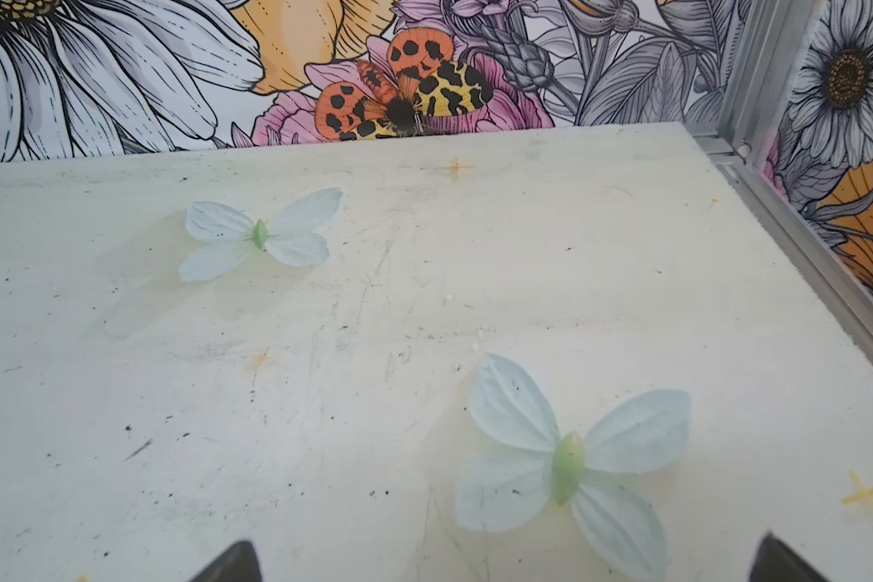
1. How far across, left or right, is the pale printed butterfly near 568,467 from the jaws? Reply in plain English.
Measured left/right from the fingertips, the pale printed butterfly near 568,467 sits 3.0 cm to the right.
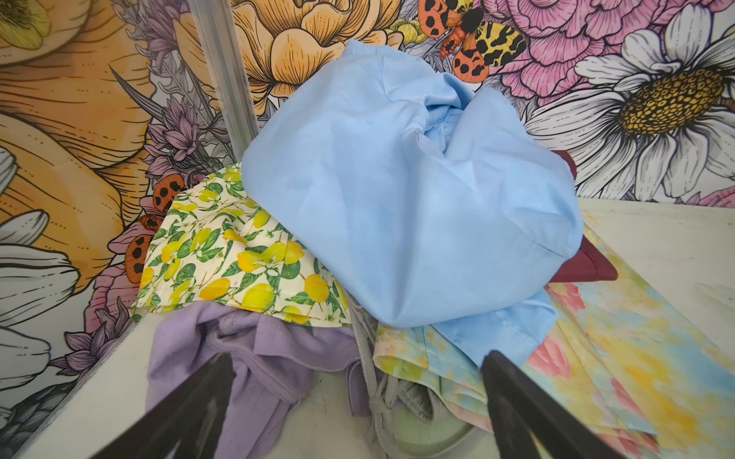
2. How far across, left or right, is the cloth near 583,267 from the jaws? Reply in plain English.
Measured left/right from the fingertips, the cloth near 583,267 sits 20.5 cm to the right.
